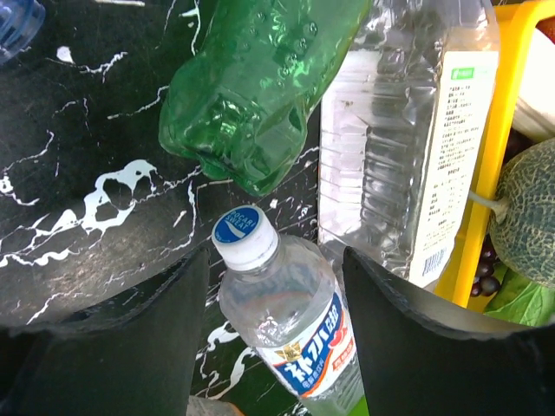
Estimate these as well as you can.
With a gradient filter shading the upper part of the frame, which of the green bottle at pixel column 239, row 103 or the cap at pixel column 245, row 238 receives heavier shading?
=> the green bottle
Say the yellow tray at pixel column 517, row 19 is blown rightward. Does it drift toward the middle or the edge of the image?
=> the edge
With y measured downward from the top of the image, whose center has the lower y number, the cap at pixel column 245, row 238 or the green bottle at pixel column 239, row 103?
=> the green bottle
